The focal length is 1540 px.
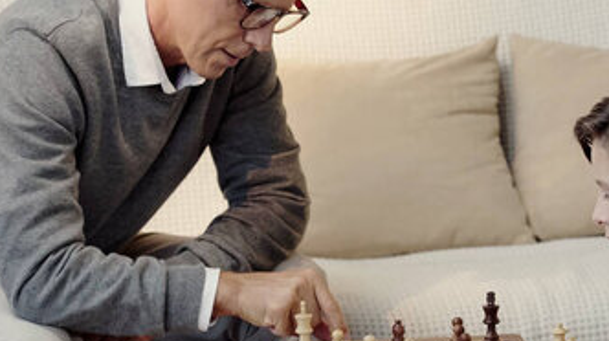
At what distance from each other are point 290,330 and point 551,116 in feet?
3.16

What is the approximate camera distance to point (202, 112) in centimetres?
224

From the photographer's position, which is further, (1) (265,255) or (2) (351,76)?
(2) (351,76)

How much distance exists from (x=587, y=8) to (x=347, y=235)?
0.68 meters

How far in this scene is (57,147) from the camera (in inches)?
78.1

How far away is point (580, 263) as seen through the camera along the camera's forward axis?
252 cm

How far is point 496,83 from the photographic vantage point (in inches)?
110

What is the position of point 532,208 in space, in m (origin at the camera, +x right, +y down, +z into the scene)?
(0.41, 0.07, 2.72)

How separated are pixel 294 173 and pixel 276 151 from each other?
0.04 meters

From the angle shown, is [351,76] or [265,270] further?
[351,76]

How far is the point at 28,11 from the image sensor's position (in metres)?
2.08

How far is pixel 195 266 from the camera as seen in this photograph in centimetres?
197

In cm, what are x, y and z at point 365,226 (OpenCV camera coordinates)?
(11, 10, 265)

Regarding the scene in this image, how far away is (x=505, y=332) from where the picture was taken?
7.57 feet

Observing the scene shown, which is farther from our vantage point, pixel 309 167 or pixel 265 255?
pixel 309 167

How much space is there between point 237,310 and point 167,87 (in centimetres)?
36

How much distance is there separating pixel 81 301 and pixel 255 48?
0.40 meters

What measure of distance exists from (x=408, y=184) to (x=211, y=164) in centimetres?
38

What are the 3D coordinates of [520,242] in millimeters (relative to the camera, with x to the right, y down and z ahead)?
(378, 127, 2696)

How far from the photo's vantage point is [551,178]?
107 inches

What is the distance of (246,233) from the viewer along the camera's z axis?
225 centimetres
